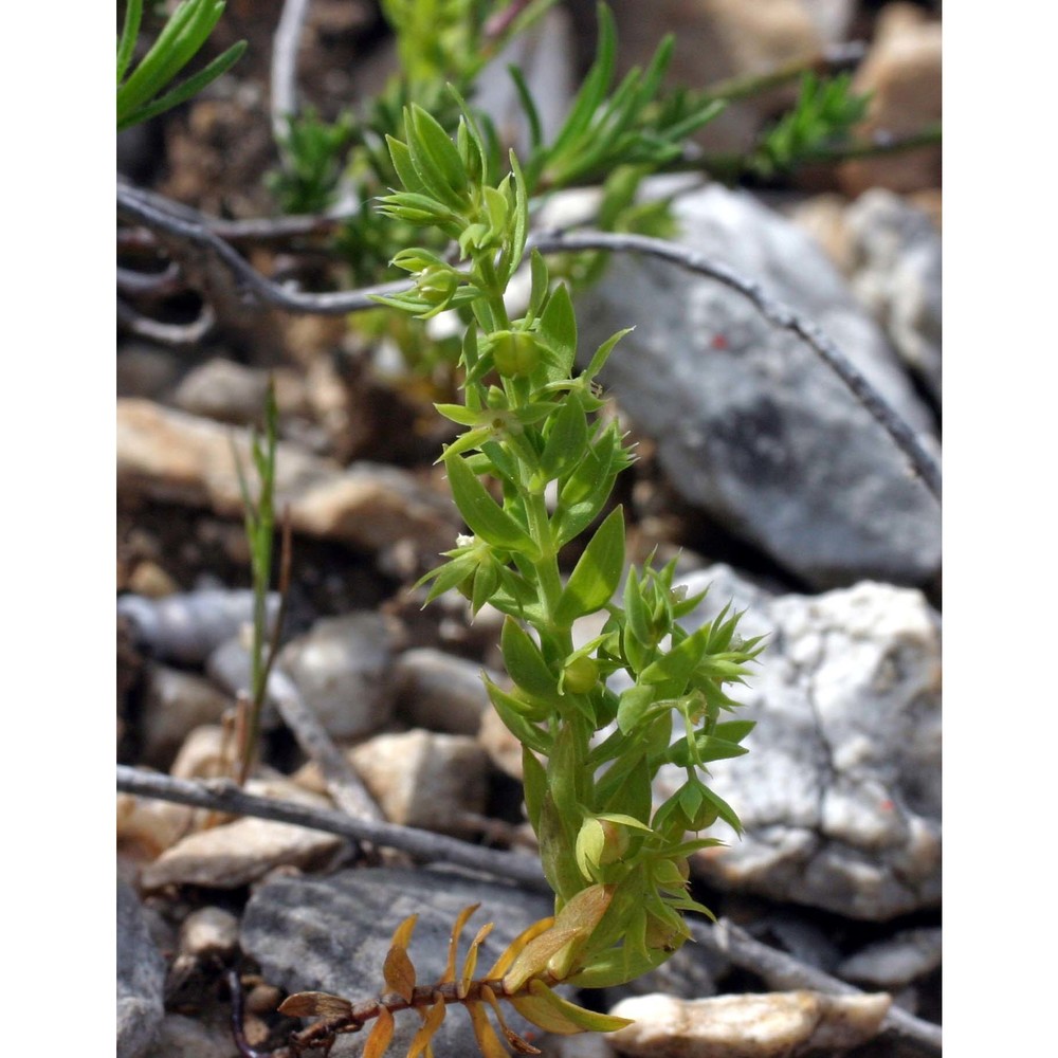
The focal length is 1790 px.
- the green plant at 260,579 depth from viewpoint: 10.4 cm
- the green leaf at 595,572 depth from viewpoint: 8.1 cm
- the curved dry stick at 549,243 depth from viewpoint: 11.1 cm
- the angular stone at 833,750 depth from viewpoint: 11.1 cm
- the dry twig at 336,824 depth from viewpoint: 10.1 cm
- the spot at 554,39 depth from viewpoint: 16.5 cm
